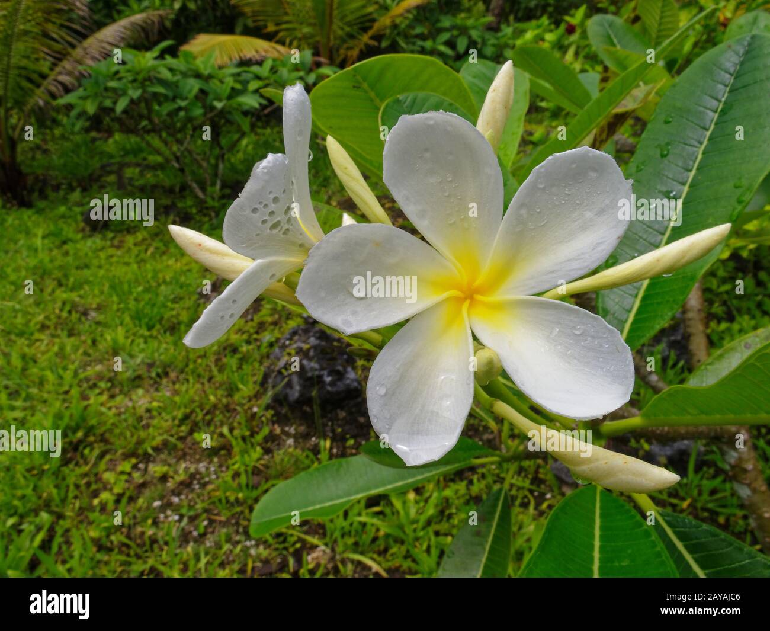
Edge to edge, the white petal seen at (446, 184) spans one inch.
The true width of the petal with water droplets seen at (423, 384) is one inch.
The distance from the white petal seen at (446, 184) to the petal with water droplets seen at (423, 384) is two inches.
